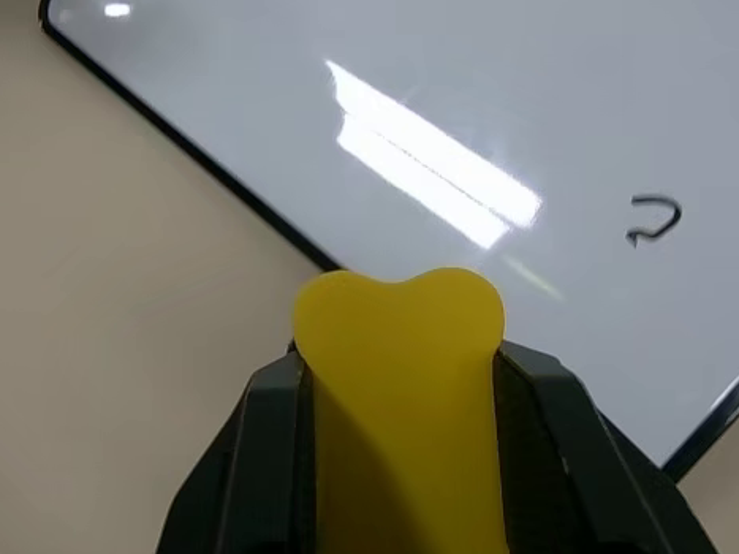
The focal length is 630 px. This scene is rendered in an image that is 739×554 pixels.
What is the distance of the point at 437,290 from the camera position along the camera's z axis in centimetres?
9.6

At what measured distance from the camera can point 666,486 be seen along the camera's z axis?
0.218ft

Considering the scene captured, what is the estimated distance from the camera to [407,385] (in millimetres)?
91

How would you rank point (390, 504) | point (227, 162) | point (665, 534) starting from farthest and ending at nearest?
point (227, 162) → point (390, 504) → point (665, 534)

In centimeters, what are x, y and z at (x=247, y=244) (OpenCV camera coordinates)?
(-4.0, -1.1, 20.6)

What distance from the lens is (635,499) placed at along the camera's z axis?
0.064 m

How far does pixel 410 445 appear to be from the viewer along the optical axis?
0.288 ft

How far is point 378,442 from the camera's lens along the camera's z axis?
0.288ft

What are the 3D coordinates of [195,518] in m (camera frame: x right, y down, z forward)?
(-0.018, 0.025, 0.063)

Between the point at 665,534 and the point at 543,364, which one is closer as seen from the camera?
the point at 665,534

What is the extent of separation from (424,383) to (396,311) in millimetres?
12

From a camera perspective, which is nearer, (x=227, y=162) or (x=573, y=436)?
(x=573, y=436)

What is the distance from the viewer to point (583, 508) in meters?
0.063

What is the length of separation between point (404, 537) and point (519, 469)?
1.9 centimetres

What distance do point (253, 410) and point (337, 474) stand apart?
0.019 meters

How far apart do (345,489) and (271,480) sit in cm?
2.4

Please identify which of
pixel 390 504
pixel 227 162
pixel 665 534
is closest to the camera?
pixel 665 534

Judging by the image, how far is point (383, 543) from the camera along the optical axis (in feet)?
0.273

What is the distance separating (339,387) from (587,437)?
36mm

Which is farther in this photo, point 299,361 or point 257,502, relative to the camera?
point 299,361

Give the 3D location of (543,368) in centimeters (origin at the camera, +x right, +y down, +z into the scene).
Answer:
(2.3, 1.2, 8.5)

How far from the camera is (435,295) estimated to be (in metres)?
0.096

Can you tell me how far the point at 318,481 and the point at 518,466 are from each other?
1.07 inches
